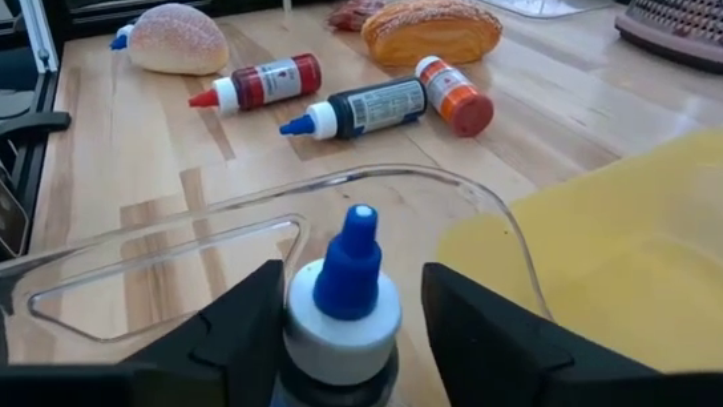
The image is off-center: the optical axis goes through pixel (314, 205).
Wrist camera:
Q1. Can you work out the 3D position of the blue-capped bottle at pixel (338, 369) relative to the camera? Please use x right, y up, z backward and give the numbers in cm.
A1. (0.5, -3.4, -9.0)

